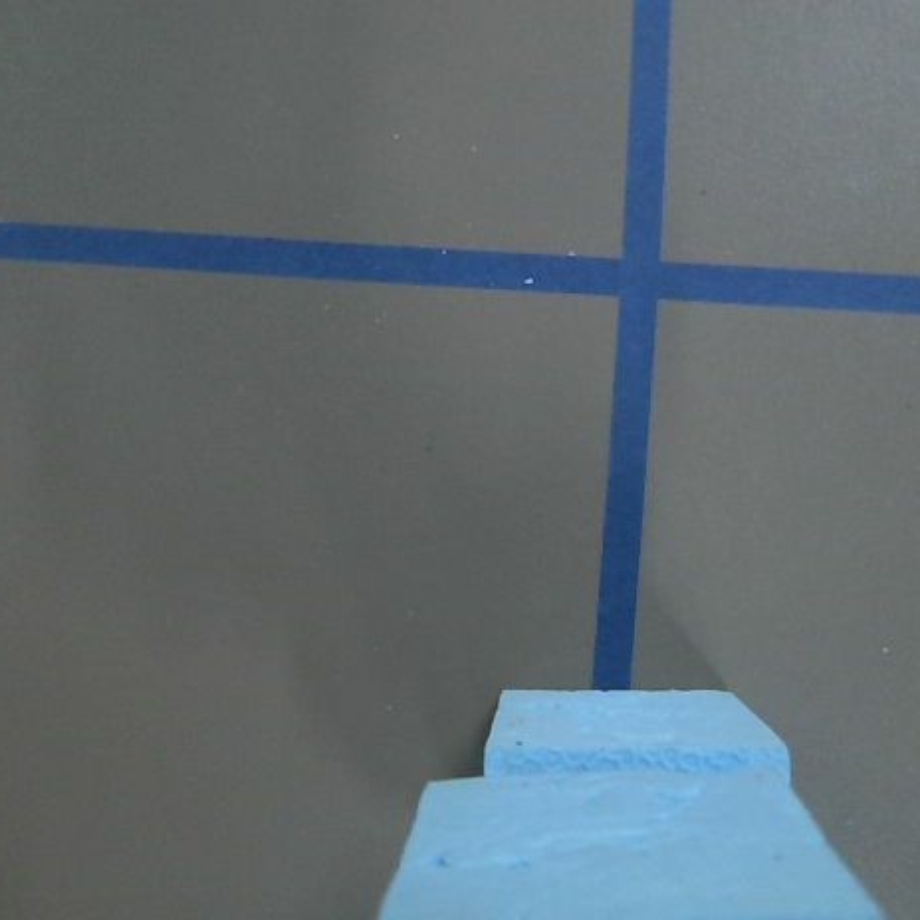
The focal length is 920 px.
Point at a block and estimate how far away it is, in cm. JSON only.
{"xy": [681, 732], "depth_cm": 19.0}
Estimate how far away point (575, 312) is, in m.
0.24
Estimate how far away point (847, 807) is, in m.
0.23
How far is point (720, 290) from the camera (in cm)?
23.8
